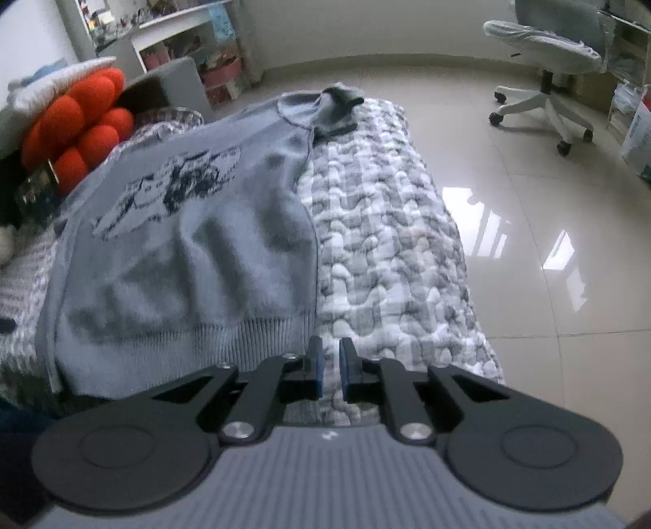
The photo places the quilt at (387, 252) at a depth of 24.2 centimeters.
The photo places the glossy tile floor at (529, 212) at a depth of 76.8 centimeters.
The photo places the spot at (236, 44) at a depth of 159.5 centimeters.
